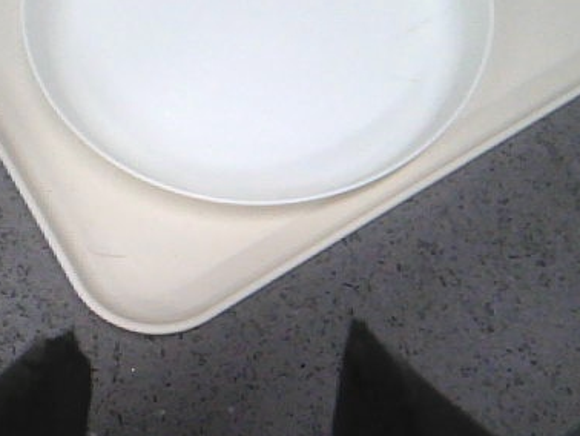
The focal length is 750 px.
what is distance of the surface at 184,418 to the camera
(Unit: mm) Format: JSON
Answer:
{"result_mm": 252}
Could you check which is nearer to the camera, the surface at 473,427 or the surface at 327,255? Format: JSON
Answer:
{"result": "surface at 473,427"}
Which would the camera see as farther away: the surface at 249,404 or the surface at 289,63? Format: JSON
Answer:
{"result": "surface at 289,63"}
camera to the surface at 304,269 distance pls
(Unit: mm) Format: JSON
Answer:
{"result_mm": 277}
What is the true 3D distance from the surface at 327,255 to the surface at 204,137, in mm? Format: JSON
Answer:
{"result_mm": 67}
